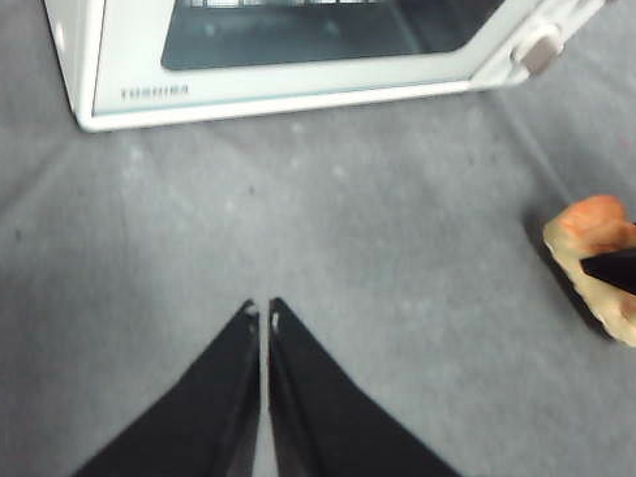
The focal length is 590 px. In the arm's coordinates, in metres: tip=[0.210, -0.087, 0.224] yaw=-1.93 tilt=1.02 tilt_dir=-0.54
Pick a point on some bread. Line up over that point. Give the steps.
Bread: at (588, 226)
Spot straight below the gripper: (153, 468)
Error right in the image ~ 0.272 m
Error up in the image ~ 0.154 m
Image right, in the arm's axes = (cos(yaw), sin(yaw)) = (cos(-1.93), sin(-1.93)) = (-0.352, -0.936)
Image up, in the arm's axes = (-sin(yaw), cos(yaw)) = (0.936, -0.352)
Move = error right * image right + error up * image up = 0.272 * (-0.352, -0.936) + 0.154 * (0.936, -0.352) = (0.048, -0.309) m
New position = tip + move = (0.210, -0.087) + (0.048, -0.309) = (0.258, -0.396) m
Distance to move = sqrt(0.048**2 + (-0.309)**2) = 0.313 m
Lined up before moving (within 0.02 m)? 0.313 >= 0.02, so no
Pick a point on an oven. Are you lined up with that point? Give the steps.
Oven: at (137, 18)
Spot straight below the gripper: (153, 468)
Error right in the image ~ -0.041 m
Error up in the image ~ 0.172 m
Image right, in the arm's axes = (cos(yaw), sin(yaw)) = (cos(-1.93), sin(-1.93)) = (-0.352, -0.936)
Image up, in the arm's axes = (-sin(yaw), cos(yaw)) = (0.936, -0.352)
Move = error right * image right + error up * image up = -0.041 * (-0.352, -0.936) + 0.172 * (0.936, -0.352) = (0.175, -0.022) m
New position = tip + move = (0.210, -0.087) + (0.175, -0.022) = (0.385, -0.109) m
Distance to move = sqrt(0.175**2 + (-0.022)**2) = 0.176 m
Lined up (within 0.02 m)? 0.176 >= 0.02, so no
